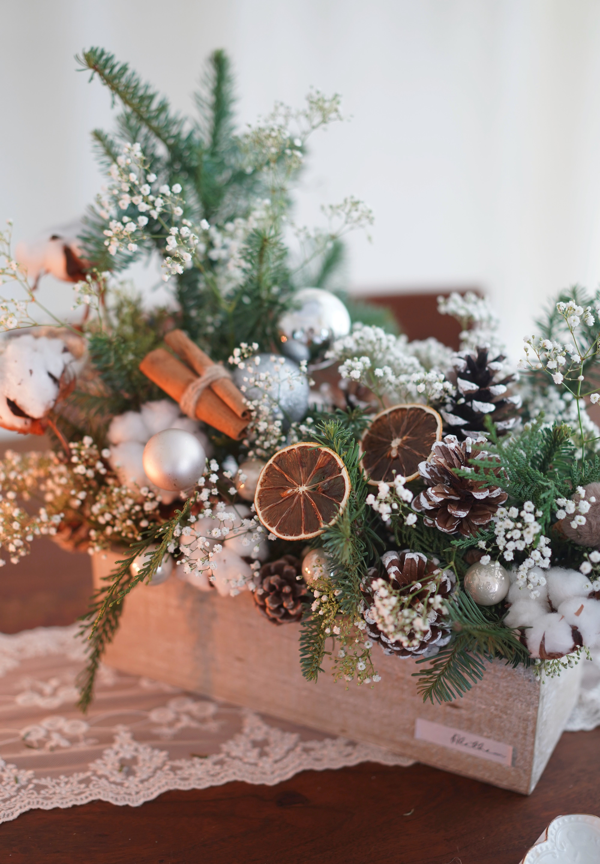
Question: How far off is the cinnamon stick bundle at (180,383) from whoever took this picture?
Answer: Approximately 506 millimetres.

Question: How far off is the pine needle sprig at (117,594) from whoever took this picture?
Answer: Approximately 452 millimetres.

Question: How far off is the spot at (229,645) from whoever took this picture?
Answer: Approximately 517 millimetres.

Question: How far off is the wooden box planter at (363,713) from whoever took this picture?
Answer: Approximately 481 millimetres.

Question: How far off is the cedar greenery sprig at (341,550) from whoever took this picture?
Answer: Approximately 407 millimetres.

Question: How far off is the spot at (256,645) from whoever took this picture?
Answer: Approximately 506 millimetres.

